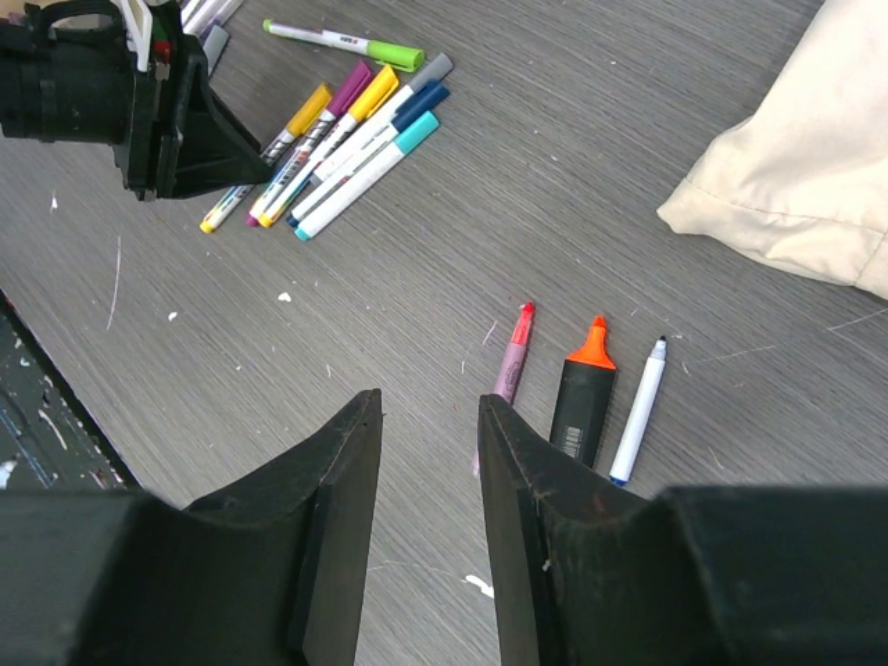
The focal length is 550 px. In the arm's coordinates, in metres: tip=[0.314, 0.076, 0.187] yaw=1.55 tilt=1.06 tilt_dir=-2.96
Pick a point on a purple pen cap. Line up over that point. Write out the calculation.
Purple pen cap: at (358, 77)
Going straight down, the gripper lands at: (534, 414)
Offset right in the image ≈ -0.112 m
Offset up in the image ≈ 0.229 m
Image right, in the arm's axes = (cos(yaw), sin(yaw)) = (cos(1.55), sin(1.55)) = (0.021, 1.000)
Image up, in the arm's axes = (-sin(yaw), cos(yaw)) = (-1.000, 0.021)
Move = offset right * image right + offset up * image up = -0.112 * (0.021, 1.000) + 0.229 * (-1.000, 0.021) = (-0.231, -0.107) m
Target = tip + move = (0.314, 0.076) + (-0.231, -0.107) = (0.083, -0.031) m
Length of the move = sqrt((-0.231)^2 + (-0.107)^2) = 0.255 m
Lined up before the move (within 0.02 m)? 0.255 >= 0.02, so no
